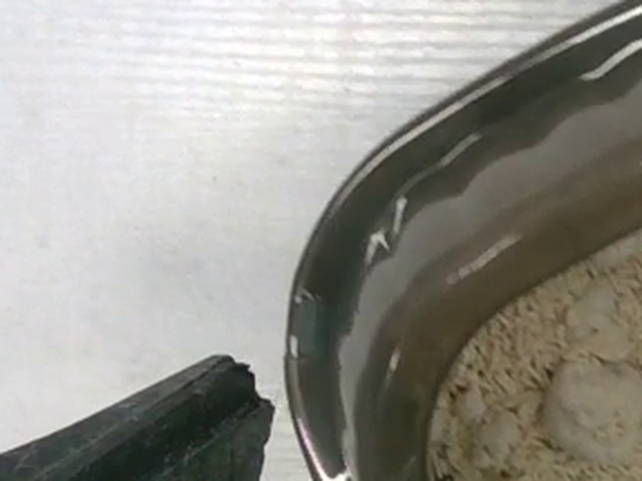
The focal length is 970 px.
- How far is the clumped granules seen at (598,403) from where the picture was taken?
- Close to 0.240 m.
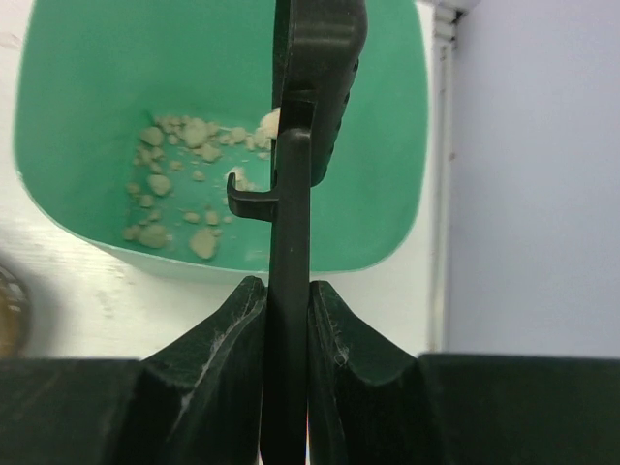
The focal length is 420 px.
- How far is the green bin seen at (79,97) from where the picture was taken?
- Close to 0.249 m.
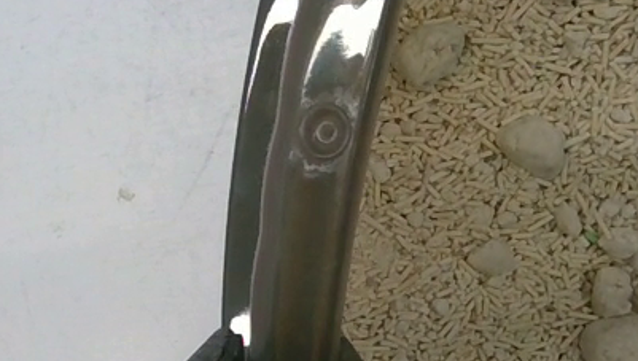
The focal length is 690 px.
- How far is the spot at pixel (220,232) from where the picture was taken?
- Close to 0.283 m.
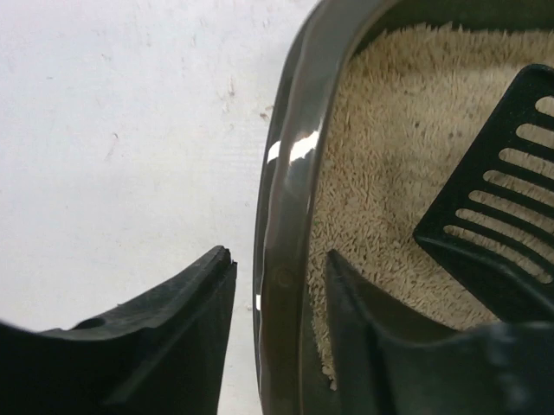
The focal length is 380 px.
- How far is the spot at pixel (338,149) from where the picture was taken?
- Close to 0.213 m.
